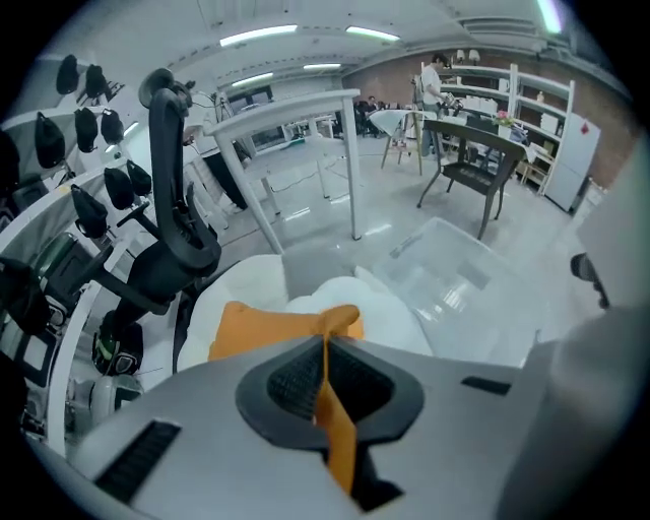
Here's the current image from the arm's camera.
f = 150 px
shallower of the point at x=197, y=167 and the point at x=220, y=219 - the point at x=197, y=167
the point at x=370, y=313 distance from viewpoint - 314 mm
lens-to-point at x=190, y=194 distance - 489 mm
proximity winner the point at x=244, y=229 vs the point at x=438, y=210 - the point at x=438, y=210
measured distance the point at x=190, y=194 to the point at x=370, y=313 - 778 mm
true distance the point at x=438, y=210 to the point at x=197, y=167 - 2156 mm
